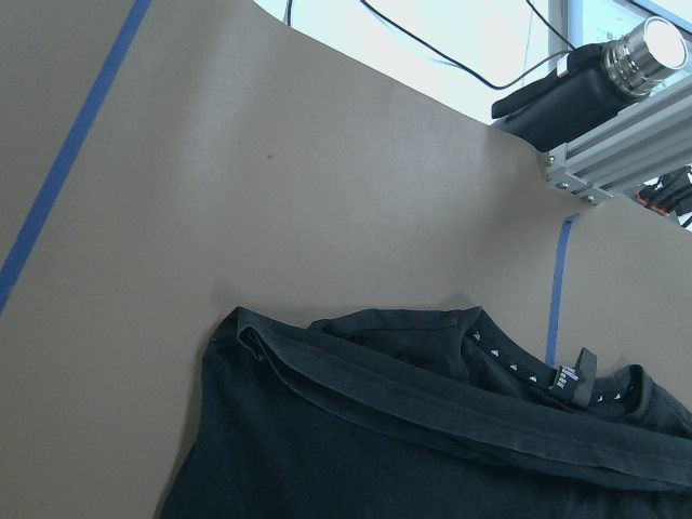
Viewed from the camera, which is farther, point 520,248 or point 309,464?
point 520,248

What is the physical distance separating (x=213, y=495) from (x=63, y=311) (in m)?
0.14

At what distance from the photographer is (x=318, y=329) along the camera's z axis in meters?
0.35

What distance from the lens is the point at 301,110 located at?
392 mm

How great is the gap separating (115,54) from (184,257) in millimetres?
150

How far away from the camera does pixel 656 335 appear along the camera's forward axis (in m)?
0.48

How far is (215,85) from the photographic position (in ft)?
1.21

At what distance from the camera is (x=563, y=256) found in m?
0.46

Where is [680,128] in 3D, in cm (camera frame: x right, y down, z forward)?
(24.7, -9.9, 37.0)

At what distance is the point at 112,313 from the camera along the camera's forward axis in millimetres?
308

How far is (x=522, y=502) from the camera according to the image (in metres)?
0.38

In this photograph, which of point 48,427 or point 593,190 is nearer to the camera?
point 48,427

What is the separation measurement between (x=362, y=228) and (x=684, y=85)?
0.25 m

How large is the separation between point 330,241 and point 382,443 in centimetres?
14.9

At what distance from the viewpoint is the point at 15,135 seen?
310 mm

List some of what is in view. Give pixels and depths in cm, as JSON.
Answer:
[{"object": "metal bottle", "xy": [649, 44], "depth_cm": 38.4}]

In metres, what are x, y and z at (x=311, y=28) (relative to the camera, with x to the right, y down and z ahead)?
(-0.037, -0.253, 0.543)

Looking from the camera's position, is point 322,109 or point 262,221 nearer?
point 262,221
